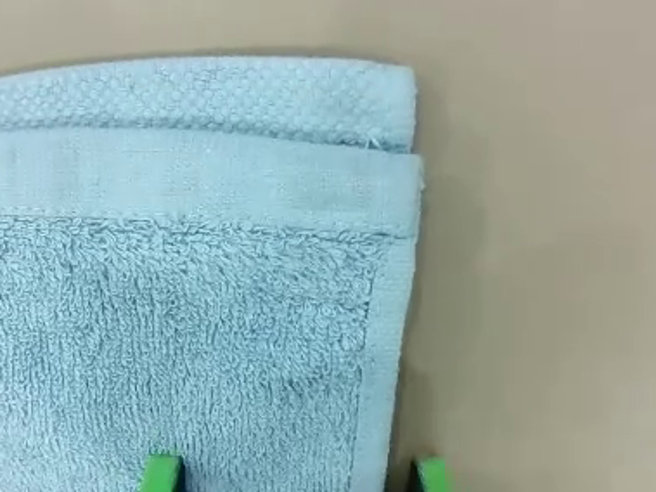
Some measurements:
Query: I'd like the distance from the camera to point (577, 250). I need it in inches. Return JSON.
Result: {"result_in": 5.4}
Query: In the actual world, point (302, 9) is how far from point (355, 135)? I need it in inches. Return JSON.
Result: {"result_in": 1.2}
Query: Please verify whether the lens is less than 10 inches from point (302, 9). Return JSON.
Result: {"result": true}
